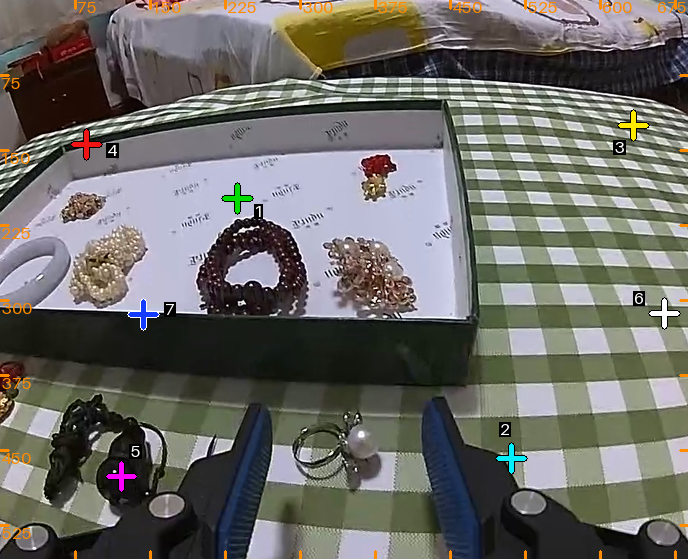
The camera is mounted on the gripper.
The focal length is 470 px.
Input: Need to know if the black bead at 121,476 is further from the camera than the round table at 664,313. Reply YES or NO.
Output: NO
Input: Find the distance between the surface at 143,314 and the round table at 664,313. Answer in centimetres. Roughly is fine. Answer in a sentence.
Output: Going straight from the surface at 143,314 to the round table at 664,313 covers 22 centimeters.
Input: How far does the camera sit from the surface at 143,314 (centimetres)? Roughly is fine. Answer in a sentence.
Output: The surface at 143,314 sits 16 centimeters from the camera.
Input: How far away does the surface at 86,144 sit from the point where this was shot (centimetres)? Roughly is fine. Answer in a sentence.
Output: The surface at 86,144 is at a depth of 35 centimeters.
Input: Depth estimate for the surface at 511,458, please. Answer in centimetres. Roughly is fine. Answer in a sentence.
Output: The range from the camera to the surface at 511,458 is 14 centimeters.
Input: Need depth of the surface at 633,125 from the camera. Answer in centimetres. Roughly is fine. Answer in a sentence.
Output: Along the camera's viewing axis, the surface at 633,125 is 35 centimeters out.
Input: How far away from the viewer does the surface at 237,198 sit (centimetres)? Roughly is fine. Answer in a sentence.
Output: The surface at 237,198 lies at roughly 29 centimeters from the camera.
